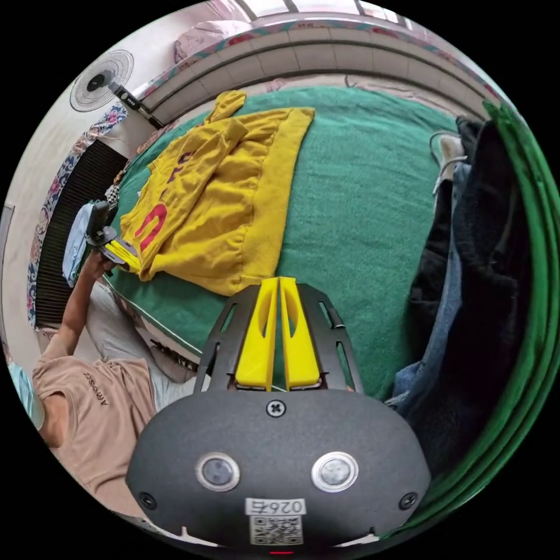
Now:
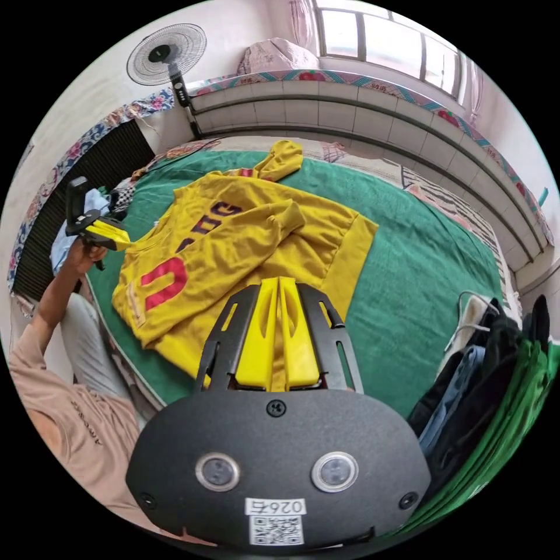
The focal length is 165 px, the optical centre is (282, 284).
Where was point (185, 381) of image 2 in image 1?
[173, 288]
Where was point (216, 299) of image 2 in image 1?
[188, 212]
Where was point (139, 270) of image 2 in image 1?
[133, 230]
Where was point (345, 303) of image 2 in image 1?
[289, 163]
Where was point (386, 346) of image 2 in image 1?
[350, 190]
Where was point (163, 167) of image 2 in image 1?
[136, 161]
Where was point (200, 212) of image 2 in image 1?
[170, 169]
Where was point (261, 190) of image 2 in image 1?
[211, 129]
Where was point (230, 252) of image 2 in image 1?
[194, 176]
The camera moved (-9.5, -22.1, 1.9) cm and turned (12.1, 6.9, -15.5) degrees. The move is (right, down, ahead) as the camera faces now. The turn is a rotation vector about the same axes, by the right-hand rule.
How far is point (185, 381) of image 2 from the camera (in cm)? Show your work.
Match in image 1: (173, 288)
Lens distortion: too large to triangulate
Depth by eye ≈ 31.1 cm
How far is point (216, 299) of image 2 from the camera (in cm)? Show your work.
Match in image 1: (188, 212)
Lens distortion: too large to triangulate
Depth by eye ≈ 37.7 cm
